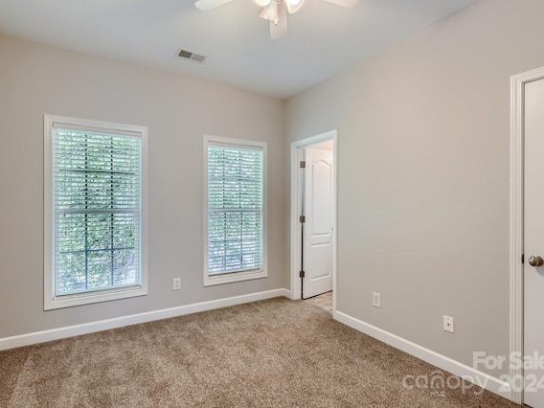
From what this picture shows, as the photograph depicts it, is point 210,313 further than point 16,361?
Yes

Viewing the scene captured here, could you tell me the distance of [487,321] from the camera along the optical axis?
2050 mm

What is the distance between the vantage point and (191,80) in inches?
133

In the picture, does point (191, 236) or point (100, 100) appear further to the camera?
point (191, 236)

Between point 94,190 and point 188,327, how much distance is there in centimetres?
168

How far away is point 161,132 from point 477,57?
2893mm

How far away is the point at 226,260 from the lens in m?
3.68

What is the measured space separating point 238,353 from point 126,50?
2.94m

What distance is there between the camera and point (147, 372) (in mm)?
2189

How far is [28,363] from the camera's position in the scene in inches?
89.2

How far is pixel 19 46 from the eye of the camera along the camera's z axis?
253 cm

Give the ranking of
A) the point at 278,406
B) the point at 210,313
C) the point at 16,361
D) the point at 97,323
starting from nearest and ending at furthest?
the point at 278,406, the point at 16,361, the point at 97,323, the point at 210,313

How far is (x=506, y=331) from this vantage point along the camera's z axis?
196 centimetres

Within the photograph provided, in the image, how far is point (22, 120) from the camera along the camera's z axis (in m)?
2.54

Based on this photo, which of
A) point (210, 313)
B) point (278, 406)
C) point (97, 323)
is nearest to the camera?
point (278, 406)

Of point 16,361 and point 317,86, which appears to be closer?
point 16,361

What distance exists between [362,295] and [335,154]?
4.95 feet

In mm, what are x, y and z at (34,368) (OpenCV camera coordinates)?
(-1820, 1260, 2203)

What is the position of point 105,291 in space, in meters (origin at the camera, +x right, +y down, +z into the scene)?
(-1.68, 0.88, 2.92)

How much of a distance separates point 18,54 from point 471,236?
3995 mm

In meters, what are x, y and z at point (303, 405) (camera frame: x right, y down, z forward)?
(0.19, 1.26, 1.84)

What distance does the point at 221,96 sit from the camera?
3.59 metres

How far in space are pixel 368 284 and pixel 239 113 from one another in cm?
252
